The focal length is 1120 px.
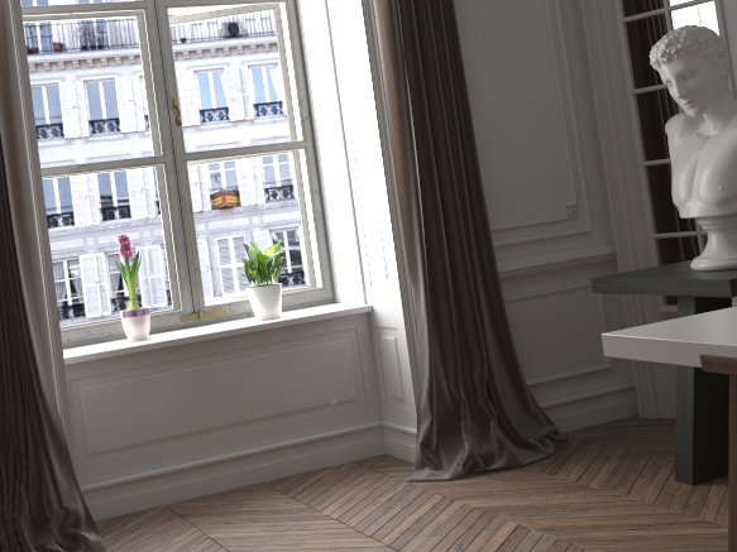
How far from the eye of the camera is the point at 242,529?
14.2 feet

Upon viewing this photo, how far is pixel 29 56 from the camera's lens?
7653mm

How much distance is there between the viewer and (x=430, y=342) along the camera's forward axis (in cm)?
480

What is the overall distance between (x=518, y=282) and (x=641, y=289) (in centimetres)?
99

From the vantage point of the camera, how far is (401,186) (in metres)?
4.82

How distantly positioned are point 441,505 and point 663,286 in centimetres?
116

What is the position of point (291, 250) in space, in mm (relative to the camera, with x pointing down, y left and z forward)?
(-191, 577, 8353)

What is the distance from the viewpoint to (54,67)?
7739 mm

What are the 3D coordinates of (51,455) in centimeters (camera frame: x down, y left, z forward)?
(66, 116, 412)

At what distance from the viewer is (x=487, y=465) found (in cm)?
476

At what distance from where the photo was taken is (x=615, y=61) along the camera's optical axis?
5192 mm

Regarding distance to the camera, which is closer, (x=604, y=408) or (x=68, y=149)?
(x=604, y=408)

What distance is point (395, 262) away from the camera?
4.94 meters

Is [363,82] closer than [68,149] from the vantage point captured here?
Yes

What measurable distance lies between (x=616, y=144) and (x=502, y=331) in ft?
3.44

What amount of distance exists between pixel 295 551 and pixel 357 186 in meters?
1.82

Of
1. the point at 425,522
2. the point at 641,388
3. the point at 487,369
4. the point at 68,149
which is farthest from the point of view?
the point at 68,149

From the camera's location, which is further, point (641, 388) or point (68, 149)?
point (68, 149)

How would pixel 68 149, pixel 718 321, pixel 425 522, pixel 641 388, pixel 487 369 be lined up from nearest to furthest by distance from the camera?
1. pixel 718 321
2. pixel 425 522
3. pixel 487 369
4. pixel 641 388
5. pixel 68 149

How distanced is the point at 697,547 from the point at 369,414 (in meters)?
1.99

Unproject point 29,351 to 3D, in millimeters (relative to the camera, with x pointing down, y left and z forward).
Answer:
(283, 1266, 4161)

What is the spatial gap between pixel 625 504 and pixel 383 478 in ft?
3.73

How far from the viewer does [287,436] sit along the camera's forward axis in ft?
16.7
